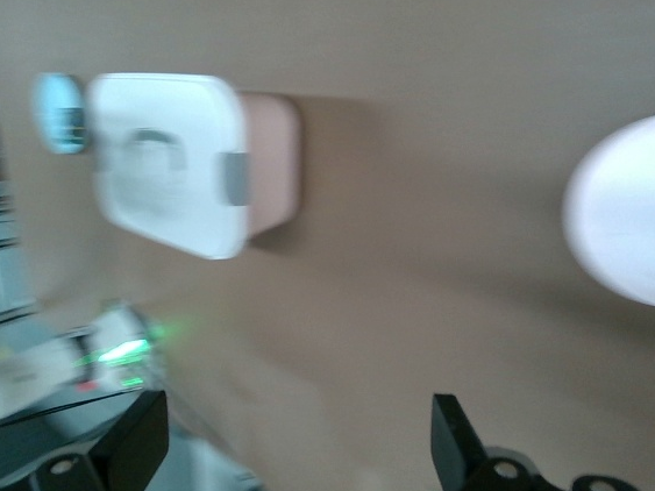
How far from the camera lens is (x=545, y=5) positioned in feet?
1.446

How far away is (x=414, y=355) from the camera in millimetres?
633

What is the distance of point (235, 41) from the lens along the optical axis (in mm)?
698

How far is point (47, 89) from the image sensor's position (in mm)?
1091

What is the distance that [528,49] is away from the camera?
45.9cm

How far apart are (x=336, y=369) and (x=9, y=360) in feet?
2.251

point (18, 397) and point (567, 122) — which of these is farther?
point (18, 397)

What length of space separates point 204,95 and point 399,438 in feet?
1.831

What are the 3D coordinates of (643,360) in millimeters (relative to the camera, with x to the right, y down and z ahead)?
(329, 119, 460)

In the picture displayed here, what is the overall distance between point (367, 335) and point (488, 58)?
40.8 centimetres

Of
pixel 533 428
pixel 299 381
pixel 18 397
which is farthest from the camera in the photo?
pixel 18 397

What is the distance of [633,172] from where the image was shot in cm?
42.5

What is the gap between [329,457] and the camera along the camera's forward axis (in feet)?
2.605

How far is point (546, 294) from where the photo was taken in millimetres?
506

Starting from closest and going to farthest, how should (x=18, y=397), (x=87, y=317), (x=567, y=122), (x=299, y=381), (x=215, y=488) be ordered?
(x=567, y=122)
(x=299, y=381)
(x=18, y=397)
(x=215, y=488)
(x=87, y=317)

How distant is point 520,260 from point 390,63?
0.285 m

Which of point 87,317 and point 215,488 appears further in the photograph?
point 87,317

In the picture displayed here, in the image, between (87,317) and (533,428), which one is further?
(87,317)

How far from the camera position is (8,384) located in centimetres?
87.8

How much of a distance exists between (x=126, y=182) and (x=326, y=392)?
1.541ft

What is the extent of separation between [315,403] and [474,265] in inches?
15.57

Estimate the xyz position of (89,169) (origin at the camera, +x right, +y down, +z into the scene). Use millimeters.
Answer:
(-571, -182, 1077)

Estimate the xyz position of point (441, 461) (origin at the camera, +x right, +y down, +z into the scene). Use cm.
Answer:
(3.5, 6.5, 13.6)
